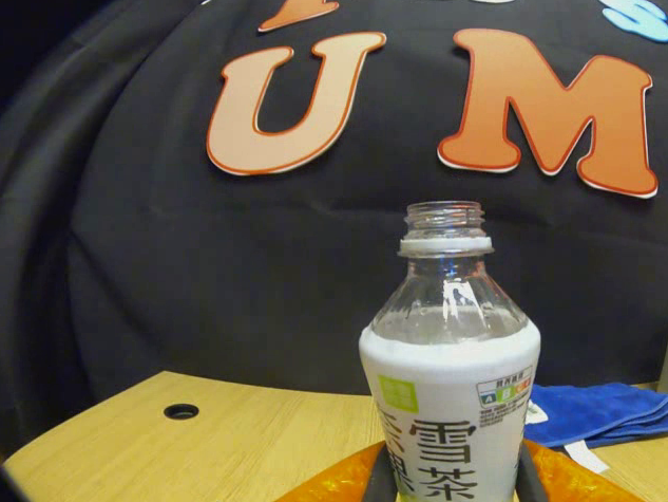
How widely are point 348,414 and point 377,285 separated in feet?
0.703

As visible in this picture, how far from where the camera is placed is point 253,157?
1.710ft

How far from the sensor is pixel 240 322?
1.732ft

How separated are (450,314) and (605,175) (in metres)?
0.491

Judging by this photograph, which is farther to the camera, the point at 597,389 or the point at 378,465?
the point at 597,389

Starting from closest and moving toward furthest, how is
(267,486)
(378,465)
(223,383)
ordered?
(378,465), (267,486), (223,383)

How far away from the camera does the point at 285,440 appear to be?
35.9cm

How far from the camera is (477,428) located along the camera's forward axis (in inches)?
2.96

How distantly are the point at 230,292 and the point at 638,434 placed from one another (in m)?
0.644

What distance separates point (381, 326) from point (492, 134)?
1.432 feet

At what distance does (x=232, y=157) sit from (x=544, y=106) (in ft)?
1.622

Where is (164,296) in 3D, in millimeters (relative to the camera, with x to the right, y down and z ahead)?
(-321, 76, 562)

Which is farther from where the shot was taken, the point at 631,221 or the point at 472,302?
the point at 631,221

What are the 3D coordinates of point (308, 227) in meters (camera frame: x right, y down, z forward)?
(-0.038, -0.038, 0.492)

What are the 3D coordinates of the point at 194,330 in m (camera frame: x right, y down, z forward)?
(-0.257, 0.142, 0.552)

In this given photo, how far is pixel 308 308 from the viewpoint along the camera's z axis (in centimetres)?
49.7

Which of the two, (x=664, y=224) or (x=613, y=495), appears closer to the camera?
(x=613, y=495)

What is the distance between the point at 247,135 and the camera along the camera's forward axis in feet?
1.744

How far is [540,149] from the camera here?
0.399m

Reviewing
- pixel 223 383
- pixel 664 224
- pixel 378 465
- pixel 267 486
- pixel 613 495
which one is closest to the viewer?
pixel 613 495

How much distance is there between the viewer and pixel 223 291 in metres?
0.532

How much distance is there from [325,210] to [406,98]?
226mm

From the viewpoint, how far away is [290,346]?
1.671 ft
